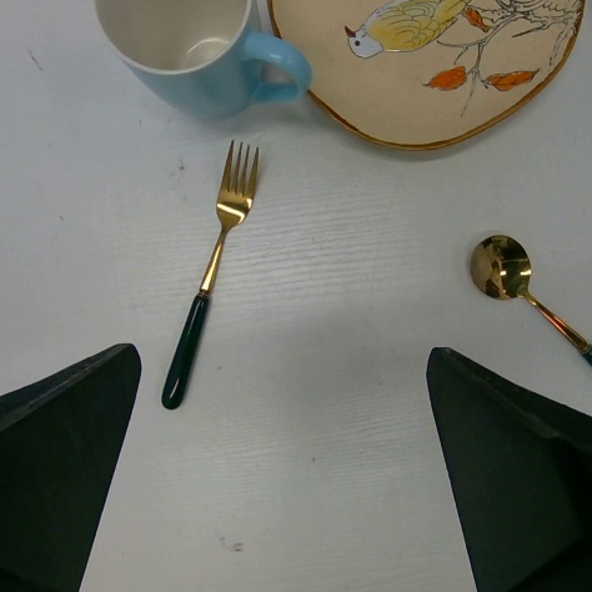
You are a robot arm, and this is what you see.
Prompt: Would the right arm have the shorter reach to the mug, if arms stood at the photo's left and right edges?
a. yes b. no
Response: b. no

Prompt: Would nudging the camera leftward bring the mug closer to the middle of the view?
a. yes b. no
Response: a. yes

